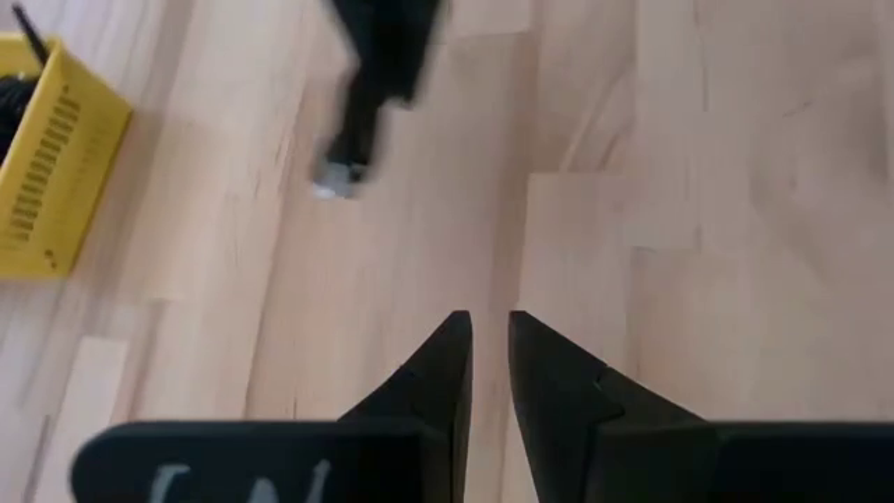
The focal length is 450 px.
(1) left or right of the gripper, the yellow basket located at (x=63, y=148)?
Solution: Left
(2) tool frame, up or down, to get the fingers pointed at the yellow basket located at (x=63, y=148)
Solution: Up
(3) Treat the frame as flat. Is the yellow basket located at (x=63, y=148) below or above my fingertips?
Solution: Above
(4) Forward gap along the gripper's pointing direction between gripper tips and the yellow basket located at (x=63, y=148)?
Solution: 18.3 centimeters
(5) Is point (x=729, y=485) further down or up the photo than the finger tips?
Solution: Down
